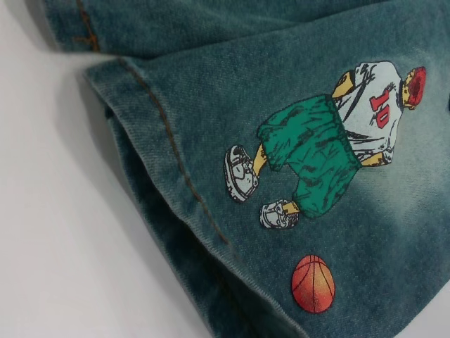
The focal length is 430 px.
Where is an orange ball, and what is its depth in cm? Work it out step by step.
Location: (313, 284)
Opposite edges: (313, 255), (313, 313)
Span in pixels = 313 - 255 = 58 px
Actual span ≈ 2.7 cm
Depth = focal length × actual span / span in pixels = 430 × 2.7 / 58 = 20.0 cm
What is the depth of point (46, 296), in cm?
14.6
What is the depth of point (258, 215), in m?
0.199
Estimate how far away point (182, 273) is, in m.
0.173
